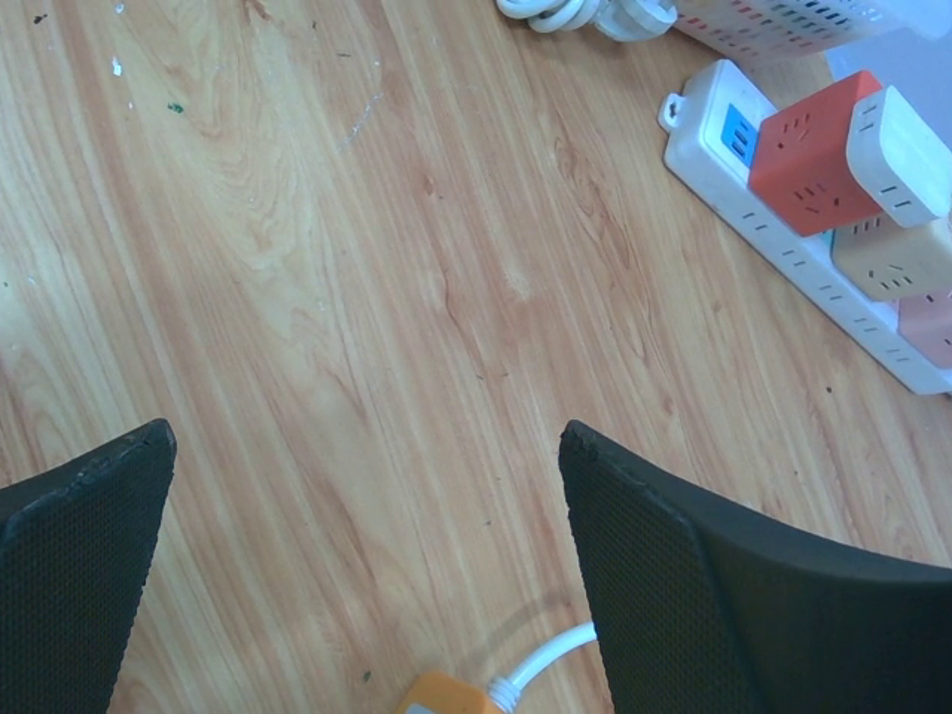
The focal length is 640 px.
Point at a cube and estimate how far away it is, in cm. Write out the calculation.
Location: (805, 185)
Edge pixels: (815, 94), (815, 234)
Size in the image = 234 - 94 = 140 px
Actual size ≈ 8.1 cm
Depth = focal length * actual size / size in the image = 640 * 8.1 / 140 = 37.0 cm
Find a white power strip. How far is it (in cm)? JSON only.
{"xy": [713, 118], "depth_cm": 37.9}
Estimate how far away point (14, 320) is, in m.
0.21
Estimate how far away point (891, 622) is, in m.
0.05
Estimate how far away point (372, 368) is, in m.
0.27
